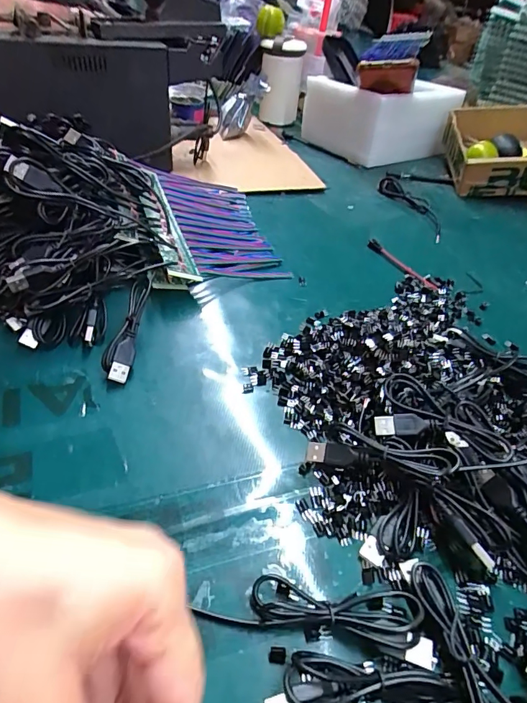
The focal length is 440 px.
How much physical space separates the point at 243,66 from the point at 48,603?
94.9cm

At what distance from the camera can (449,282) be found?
1.411 ft

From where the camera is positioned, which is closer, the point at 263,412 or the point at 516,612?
the point at 516,612

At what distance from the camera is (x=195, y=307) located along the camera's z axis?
38.0cm

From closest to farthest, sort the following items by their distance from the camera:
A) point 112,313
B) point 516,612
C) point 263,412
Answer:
point 516,612, point 263,412, point 112,313

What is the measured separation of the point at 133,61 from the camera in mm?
473

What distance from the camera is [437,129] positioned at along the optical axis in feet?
2.191

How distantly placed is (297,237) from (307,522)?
0.317m

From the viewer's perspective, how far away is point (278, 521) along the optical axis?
0.247m

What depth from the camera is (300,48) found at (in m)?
0.726

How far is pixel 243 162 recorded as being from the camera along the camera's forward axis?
619 millimetres

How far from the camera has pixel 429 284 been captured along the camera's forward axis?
43.0cm

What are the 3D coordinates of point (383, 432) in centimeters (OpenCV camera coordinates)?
(7.5, 5.0, 27.2)

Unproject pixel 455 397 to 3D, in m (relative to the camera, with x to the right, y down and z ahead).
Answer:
(0.129, 0.031, 0.293)

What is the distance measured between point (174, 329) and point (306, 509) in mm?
181

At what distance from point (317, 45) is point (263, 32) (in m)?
0.096

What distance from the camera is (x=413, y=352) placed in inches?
12.58

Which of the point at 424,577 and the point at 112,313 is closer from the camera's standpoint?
the point at 424,577

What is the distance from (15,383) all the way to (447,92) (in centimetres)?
70.7

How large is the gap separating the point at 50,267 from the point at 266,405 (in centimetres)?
18.2

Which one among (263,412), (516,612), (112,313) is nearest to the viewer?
(516,612)

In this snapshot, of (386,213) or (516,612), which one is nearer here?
(516,612)

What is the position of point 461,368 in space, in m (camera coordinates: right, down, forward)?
(0.149, 0.013, 0.327)
